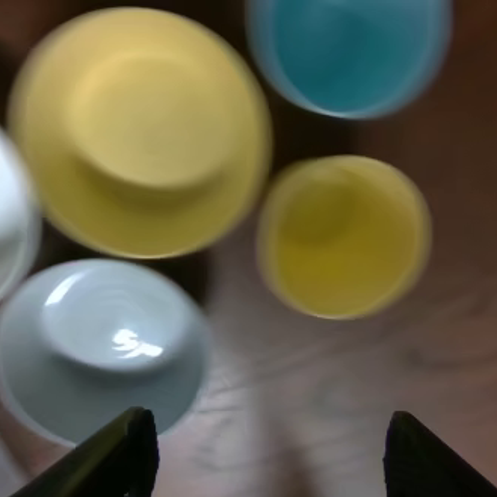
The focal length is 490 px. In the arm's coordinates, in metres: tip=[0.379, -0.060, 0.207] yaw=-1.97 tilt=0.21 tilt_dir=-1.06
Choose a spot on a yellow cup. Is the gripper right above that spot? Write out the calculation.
Yellow cup: at (345, 221)
Going straight down, the gripper lands at: (221, 234)
Gap right in the picture ≈ 0.078 m
Gap up in the picture ≈ 0.007 m
Picture right, in the arm's axes = (cos(yaw), sin(yaw)) = (cos(-1.97), sin(-1.97)) = (-0.389, -0.921)
Picture up, in the arm's axes = (-sin(yaw), cos(yaw)) = (0.921, -0.389)
Move = gap right × picture right + gap up × picture up = 0.078 × (-0.389, -0.921) + 0.007 × (0.921, -0.389) = (-0.024, -0.075) m
Goal = tip + move = (0.379, -0.060) + (-0.024, -0.075) = (0.355, -0.135) m
Distance to move = √((-0.024)² + (-0.075)²) = 0.079 m
Lined up (within 0.02 m)? 0.079 ≥ 0.02, so no
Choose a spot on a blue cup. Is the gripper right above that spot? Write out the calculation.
Blue cup: at (351, 53)
Going straight down, the gripper lands at: (221, 234)
Gap right in the picture ≈ 0.071 m
Gap up in the picture ≈ 0.102 m
Picture right, in the arm's axes = (cos(yaw), sin(yaw)) = (cos(-1.97), sin(-1.97)) = (-0.389, -0.921)
Picture up, in the arm's axes = (-sin(yaw), cos(yaw)) = (0.921, -0.389)
Move = gap right × picture right + gap up × picture up = 0.071 × (-0.389, -0.921) + 0.102 × (0.921, -0.389) = (0.066, -0.105) m
Goal = tip + move = (0.379, -0.060) + (0.066, -0.105) = (0.445, -0.165) m
Distance to move = √(0.066² + (-0.105)²) = 0.124 m
Lined up (within 0.02 m)? 0.124 ≥ 0.02, so no
